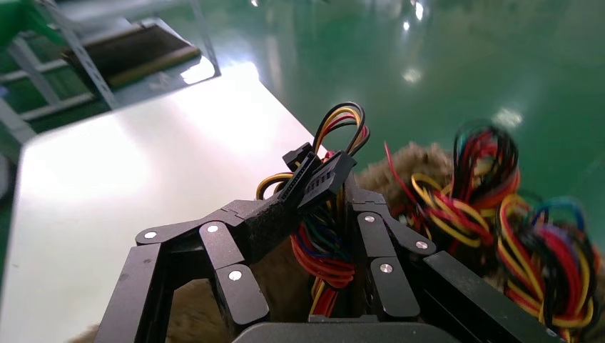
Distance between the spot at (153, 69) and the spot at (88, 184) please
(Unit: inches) 38.7
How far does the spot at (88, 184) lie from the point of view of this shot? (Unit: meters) 0.639
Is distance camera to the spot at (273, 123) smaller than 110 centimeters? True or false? True
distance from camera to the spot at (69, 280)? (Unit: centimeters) 49.3
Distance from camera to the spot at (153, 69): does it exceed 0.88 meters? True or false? True
